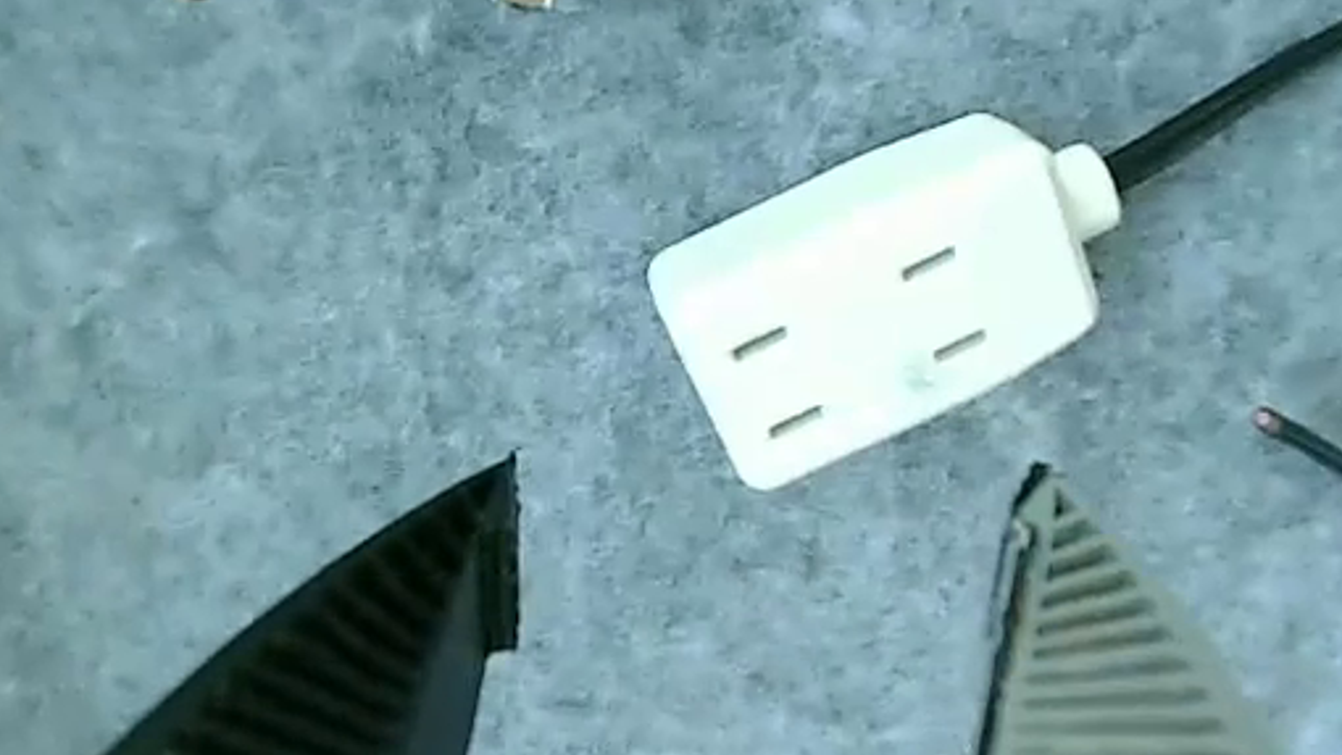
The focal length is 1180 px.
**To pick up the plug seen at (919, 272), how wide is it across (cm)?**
Around 3.2 centimeters across.

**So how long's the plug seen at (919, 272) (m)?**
Roughly 0.056 meters.

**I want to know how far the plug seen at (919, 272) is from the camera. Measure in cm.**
The camera is 13.9 centimeters from the plug seen at (919, 272).

